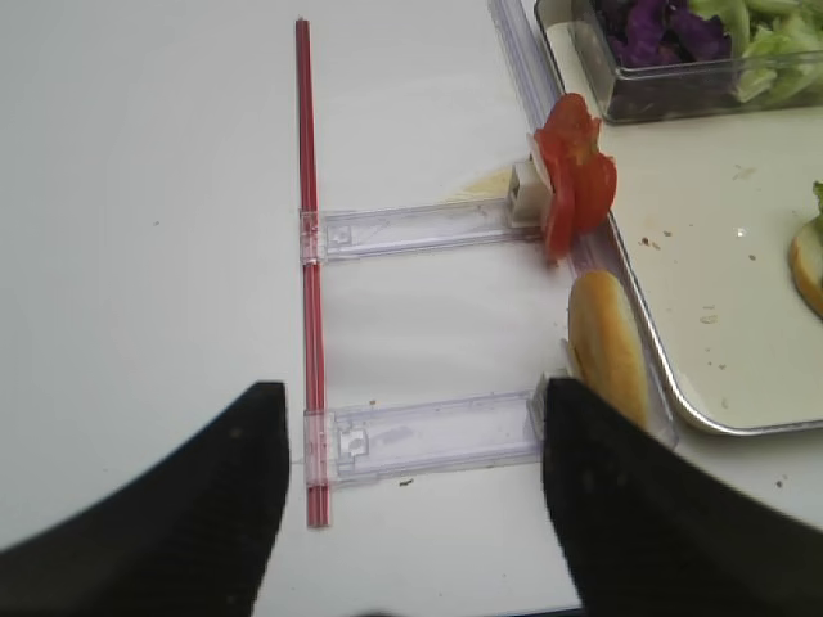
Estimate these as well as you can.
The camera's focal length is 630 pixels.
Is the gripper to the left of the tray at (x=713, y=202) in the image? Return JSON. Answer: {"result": true}
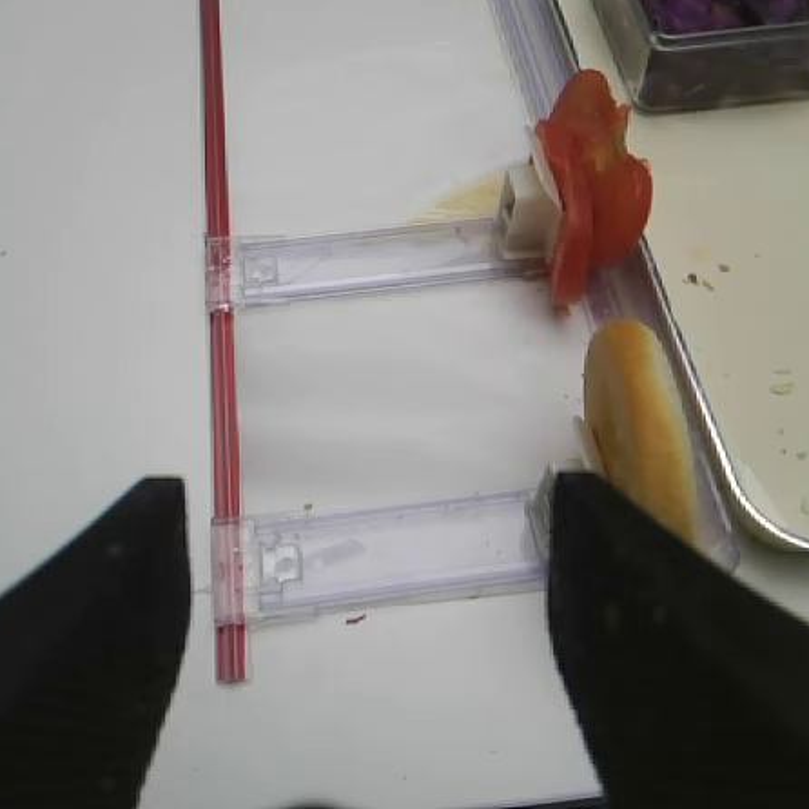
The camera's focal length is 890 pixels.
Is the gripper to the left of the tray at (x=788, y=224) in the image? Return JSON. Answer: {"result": true}
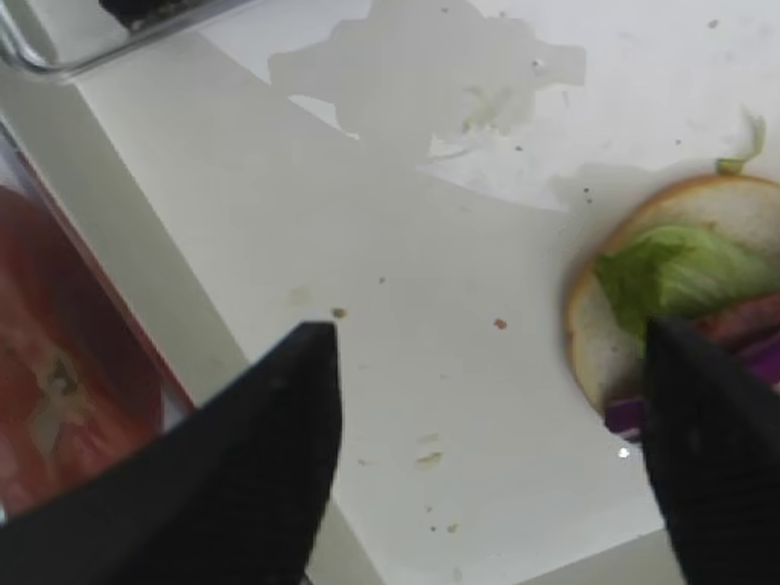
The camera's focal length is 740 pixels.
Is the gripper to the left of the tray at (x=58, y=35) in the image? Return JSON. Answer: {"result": false}
